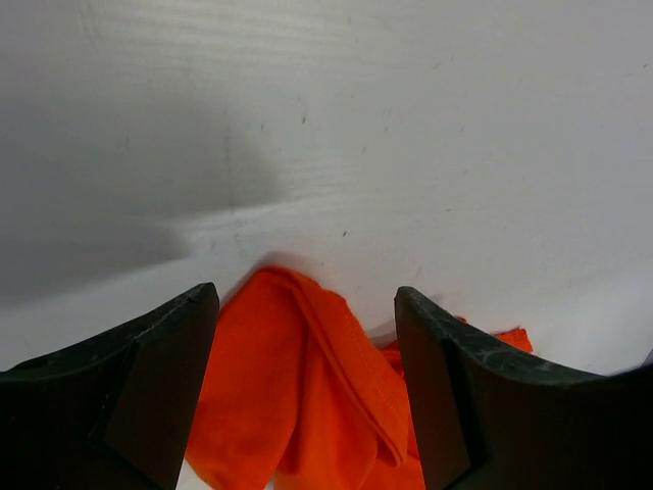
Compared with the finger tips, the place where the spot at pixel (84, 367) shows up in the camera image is lower.
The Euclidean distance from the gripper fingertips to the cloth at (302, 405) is 83 mm.
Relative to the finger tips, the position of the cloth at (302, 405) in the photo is lower.
